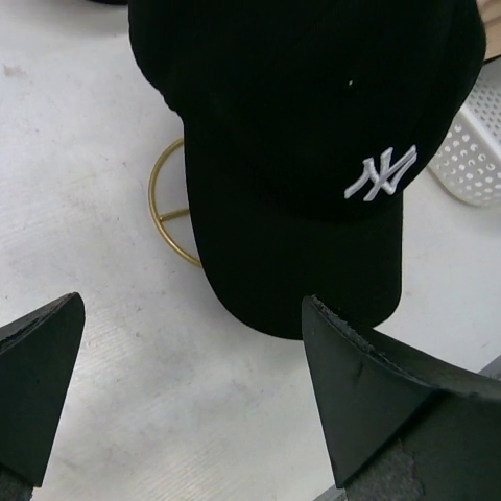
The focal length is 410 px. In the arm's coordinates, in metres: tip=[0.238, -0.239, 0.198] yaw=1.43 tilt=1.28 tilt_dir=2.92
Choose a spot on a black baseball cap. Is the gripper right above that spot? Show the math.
Black baseball cap: at (315, 104)
Spot straight below the gripper: (145, 363)
Error right in the picture ≈ 0.047 m
Error up in the picture ≈ 0.084 m
Picture right, in the arm's axes = (cos(yaw), sin(yaw)) = (cos(1.43), sin(1.43)) = (0.140, 0.990)
Picture up, in the arm's axes = (-sin(yaw), cos(yaw)) = (-0.990, 0.140)
Move = error right × picture right + error up × picture up = 0.047 × (0.140, 0.990) + 0.084 × (-0.990, 0.140) = (-0.077, 0.058) m
New position = tip + move = (0.238, -0.239) + (-0.077, 0.058) = (0.161, -0.181) m
Length of the move = √((-0.077)² + 0.058²) = 0.096 m
Lined up (within 0.02 m)? 0.096 ≥ 0.02, so no
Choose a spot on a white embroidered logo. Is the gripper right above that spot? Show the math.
White embroidered logo: at (380, 180)
Spot straight below the gripper: (145, 363)
Error right in the picture ≈ 0.092 m
Error up in the picture ≈ 0.069 m
Picture right, in the arm's axes = (cos(yaw), sin(yaw)) = (cos(1.43), sin(1.43)) = (0.140, 0.990)
Picture up, in the arm's axes = (-sin(yaw), cos(yaw)) = (-0.990, 0.140)
Move = error right × picture right + error up × picture up = 0.092 × (0.140, 0.990) + 0.069 × (-0.990, 0.140) = (-0.055, 0.101) m
New position = tip + move = (0.238, -0.239) + (-0.055, 0.101) = (0.183, -0.138) m
Length of the move = √((-0.055)² + 0.101²) = 0.115 m
Lined up (within 0.02 m)? 0.115 ≥ 0.02, so no
